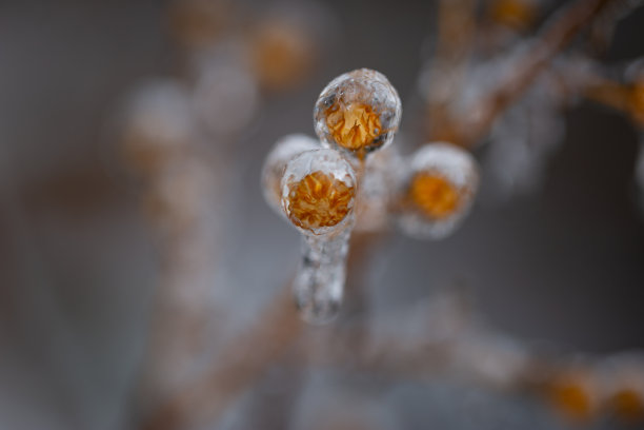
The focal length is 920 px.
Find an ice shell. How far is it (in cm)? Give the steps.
Pixel: (449, 190)
Edges: (418, 237), (457, 147)
Size in the image = √((457 - 418)² + (237 - 147)²) = 98 px
Actual size ≈ 1.0 cm
Distance = focal length · actual size / size in the image = 920 · 1.0 / 98 = 9.4 cm
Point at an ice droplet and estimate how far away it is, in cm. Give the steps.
Pixel: (319, 227)
Edges: (319, 149), (321, 321)
Size in the image = √((321 - 319)² + (321 - 149)²) = 172 px
Actual size ≈ 1.5 cm
Distance = focal length · actual size / size in the image = 920 · 1.5 / 172 = 8.0 cm
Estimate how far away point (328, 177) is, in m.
0.081
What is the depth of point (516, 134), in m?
0.121
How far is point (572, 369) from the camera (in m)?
0.140
